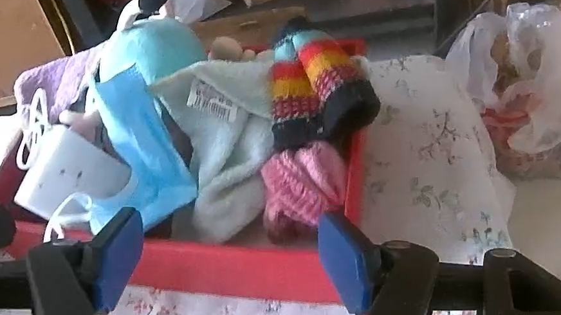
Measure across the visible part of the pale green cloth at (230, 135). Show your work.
Physical span ~ 10.5 cm
Edge pixels: (209, 59), (255, 219)
Span in the image = sqrt((255 - 209)**2 + (219 - 59)**2) = 166 px
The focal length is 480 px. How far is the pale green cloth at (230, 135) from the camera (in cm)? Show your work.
Distance = focal length * physical span / span in the image = 480 * 10.5 / 166 = 30.4 cm
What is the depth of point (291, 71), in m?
0.300
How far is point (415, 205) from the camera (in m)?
0.318
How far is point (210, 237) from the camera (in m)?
0.297
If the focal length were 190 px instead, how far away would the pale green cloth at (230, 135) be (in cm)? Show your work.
Distance = focal length * physical span / span in the image = 190 * 10.5 / 166 = 12.0 cm
